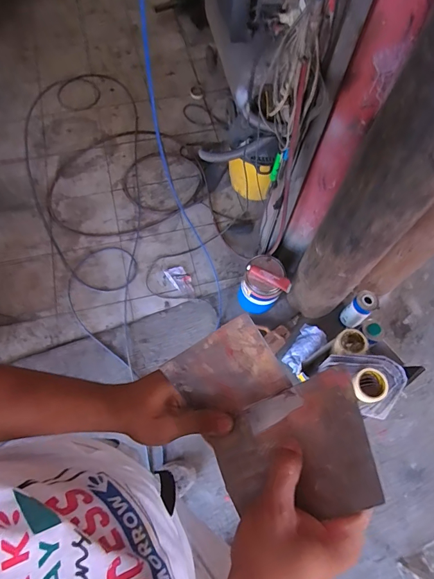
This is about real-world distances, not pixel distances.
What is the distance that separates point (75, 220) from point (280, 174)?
3.736 ft

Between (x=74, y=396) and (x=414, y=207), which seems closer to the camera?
(x=74, y=396)

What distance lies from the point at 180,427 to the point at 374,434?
4.301 ft

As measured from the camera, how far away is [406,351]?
5.123 ft

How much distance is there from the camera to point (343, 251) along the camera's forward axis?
3.538ft

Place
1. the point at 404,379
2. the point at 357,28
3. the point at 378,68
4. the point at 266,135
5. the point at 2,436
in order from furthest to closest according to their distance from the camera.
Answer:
the point at 266,135, the point at 404,379, the point at 378,68, the point at 357,28, the point at 2,436

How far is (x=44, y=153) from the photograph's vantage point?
2.025m

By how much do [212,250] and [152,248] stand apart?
286mm

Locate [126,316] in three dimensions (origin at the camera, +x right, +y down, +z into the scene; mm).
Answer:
(-389, 118, 1556)

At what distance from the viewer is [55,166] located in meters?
1.963

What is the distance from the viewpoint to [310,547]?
248 mm

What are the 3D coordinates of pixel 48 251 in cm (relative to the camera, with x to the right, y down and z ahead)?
(-80.8, -18.3, 172.9)

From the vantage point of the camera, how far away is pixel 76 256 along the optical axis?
5.554ft

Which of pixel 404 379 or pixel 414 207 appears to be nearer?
pixel 414 207

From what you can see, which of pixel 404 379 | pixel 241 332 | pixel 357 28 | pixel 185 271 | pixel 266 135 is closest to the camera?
pixel 241 332

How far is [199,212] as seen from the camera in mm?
1847

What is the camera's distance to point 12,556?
8.77 inches

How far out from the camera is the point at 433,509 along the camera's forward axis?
1.309 metres

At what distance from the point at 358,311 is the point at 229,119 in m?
1.306

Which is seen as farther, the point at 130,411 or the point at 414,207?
the point at 414,207

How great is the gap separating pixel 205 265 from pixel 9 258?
3.050 feet

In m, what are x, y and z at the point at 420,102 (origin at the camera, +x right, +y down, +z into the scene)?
(0.364, -0.334, 0.644)

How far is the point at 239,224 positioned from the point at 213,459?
42.01 inches
